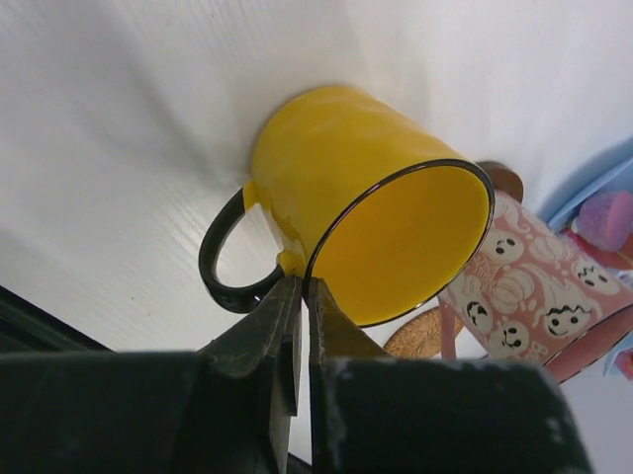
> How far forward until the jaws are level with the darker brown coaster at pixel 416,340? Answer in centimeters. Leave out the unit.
9.8
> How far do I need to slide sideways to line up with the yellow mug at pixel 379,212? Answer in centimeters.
3.4 right
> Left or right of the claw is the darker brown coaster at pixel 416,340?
right
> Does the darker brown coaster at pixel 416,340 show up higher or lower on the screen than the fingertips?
Lower.
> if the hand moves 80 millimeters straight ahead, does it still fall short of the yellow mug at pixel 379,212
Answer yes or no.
No.
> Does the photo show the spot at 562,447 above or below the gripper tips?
Below.
